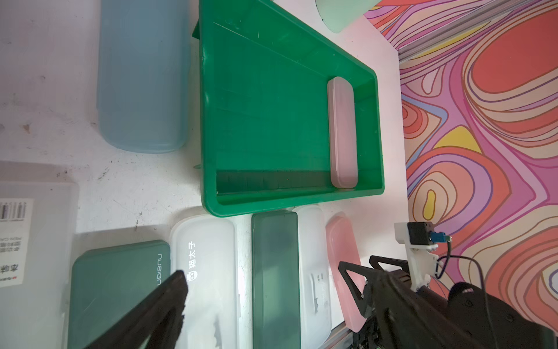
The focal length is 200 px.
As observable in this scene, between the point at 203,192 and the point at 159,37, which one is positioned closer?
the point at 203,192

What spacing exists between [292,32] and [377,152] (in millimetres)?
276

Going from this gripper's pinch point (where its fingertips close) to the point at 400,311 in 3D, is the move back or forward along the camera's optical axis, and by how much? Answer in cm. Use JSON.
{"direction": "back", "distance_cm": 2.2}

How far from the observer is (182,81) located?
0.709 feet

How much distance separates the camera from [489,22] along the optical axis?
55.5 centimetres

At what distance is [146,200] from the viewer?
0.663ft

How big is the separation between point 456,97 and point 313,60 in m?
0.55

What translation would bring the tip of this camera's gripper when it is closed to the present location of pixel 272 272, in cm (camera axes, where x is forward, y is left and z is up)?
(17.2, 0.9, -7.8)

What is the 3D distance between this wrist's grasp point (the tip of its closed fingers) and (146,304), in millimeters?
55

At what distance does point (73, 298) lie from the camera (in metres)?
0.15

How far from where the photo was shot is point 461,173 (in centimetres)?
58.9

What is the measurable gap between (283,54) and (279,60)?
0.02 m

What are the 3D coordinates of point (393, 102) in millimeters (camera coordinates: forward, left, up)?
(633, -370, 209)

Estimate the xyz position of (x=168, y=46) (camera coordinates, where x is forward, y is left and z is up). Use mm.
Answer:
(208, 119, 125)

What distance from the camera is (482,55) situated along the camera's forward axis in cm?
56.6

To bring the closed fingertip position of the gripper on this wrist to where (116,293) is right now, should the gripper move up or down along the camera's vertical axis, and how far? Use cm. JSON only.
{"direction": "down", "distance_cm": 4.7}

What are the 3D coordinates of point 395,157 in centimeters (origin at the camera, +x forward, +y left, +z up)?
(61.3, -36.5, 4.2)

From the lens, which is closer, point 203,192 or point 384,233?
point 203,192

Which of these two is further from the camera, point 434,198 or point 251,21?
point 434,198

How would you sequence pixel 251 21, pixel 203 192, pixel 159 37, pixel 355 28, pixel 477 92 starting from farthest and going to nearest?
pixel 477 92
pixel 355 28
pixel 251 21
pixel 159 37
pixel 203 192

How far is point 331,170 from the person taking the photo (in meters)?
0.39

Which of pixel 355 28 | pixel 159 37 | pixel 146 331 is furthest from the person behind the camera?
pixel 355 28

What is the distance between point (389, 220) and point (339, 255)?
0.25 m

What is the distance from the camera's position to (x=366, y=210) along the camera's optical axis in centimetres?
47.6

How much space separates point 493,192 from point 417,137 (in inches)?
9.76

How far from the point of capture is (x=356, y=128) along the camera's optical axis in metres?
0.45

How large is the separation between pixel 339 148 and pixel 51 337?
0.41m
